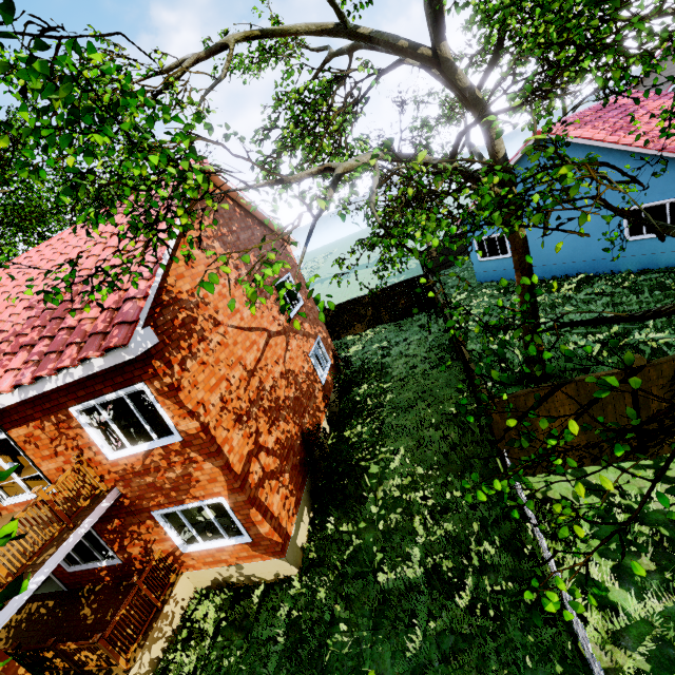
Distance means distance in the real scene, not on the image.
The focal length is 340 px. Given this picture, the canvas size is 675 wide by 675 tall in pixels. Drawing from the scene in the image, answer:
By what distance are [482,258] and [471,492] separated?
51.0ft

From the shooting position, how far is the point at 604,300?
1357cm

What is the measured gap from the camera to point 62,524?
6.64 meters

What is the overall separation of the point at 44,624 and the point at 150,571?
125 inches

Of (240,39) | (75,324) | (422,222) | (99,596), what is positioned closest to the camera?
(422,222)

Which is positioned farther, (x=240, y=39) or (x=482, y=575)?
(x=240, y=39)

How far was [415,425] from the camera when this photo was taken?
1125 centimetres

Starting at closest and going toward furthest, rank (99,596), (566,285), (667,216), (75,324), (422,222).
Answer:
1. (422,222)
2. (75,324)
3. (99,596)
4. (667,216)
5. (566,285)

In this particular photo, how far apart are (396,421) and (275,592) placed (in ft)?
20.2

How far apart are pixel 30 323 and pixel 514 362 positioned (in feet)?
46.0

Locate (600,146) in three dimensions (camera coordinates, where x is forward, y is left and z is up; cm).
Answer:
(1334, -1040, 757)

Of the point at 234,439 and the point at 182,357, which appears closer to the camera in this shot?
the point at 182,357

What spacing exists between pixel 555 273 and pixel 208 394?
1787 cm

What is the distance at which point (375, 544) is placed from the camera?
792 centimetres

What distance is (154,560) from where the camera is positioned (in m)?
8.11

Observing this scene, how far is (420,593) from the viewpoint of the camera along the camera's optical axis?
6758mm

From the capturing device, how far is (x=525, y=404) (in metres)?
7.38

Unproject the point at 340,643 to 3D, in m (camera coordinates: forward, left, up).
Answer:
(6.50, -0.05, -5.90)

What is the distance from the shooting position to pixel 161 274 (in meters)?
6.47

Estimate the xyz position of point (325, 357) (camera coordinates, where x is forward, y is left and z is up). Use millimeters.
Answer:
(15117, 543, -874)

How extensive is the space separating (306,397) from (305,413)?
0.68 meters

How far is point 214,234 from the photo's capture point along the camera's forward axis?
30.6ft
